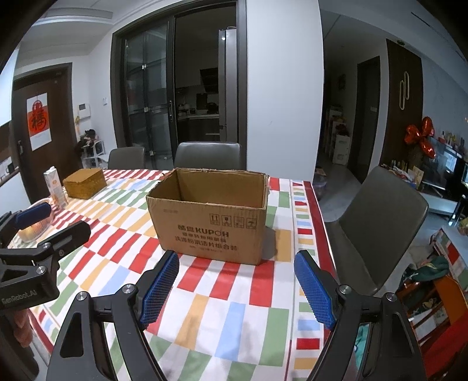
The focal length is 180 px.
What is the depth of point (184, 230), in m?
0.34
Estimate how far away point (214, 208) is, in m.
0.30
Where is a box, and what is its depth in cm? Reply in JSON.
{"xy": [207, 213], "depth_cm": 30.5}
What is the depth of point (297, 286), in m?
0.31
